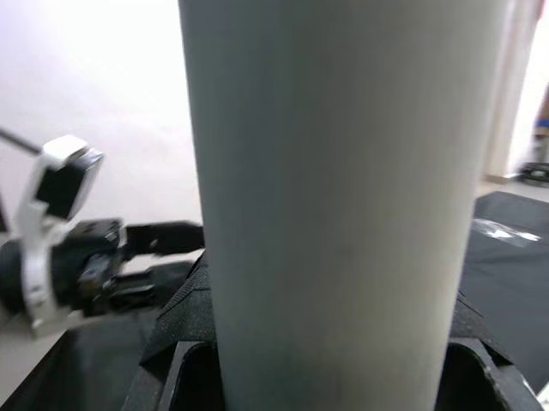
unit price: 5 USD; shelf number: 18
Prompt: Distance between the spot near (343, 196) and the point at (31, 188) please
[millimetres]
Response: 223

Prompt: How much larger is the depth of the point at (58, 250) than that of the spot near (343, 196)? [millimetres]
Response: 172

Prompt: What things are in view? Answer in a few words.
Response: Grey cylinder, black gripper fingers, another robot arm, dark tabletop, wall

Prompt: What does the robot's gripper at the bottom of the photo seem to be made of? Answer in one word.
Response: Plastic

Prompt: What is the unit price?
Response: The unit price is 5 USD.

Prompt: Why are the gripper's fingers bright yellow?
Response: The gripper's fingers are black, not bright yellow.

Prompt: Measure how far the point at (58, 250) and the point at (250, 139) are from each other. [millimetres]
Response: 223

